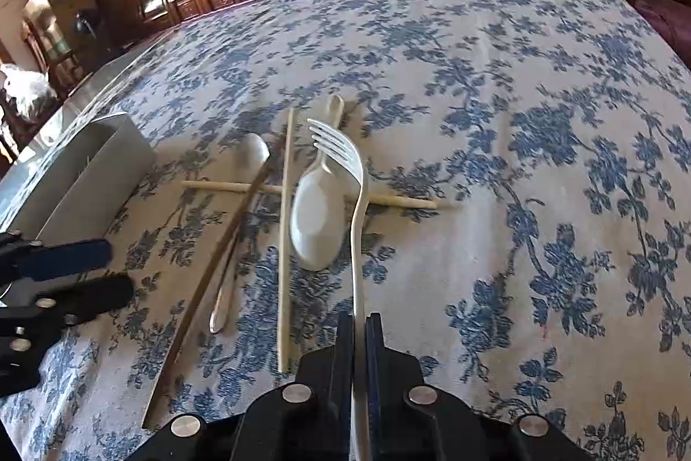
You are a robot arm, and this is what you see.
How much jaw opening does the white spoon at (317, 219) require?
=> 2.8 cm
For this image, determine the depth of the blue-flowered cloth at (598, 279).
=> 14.1 cm
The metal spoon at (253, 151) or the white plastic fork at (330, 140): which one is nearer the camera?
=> the white plastic fork
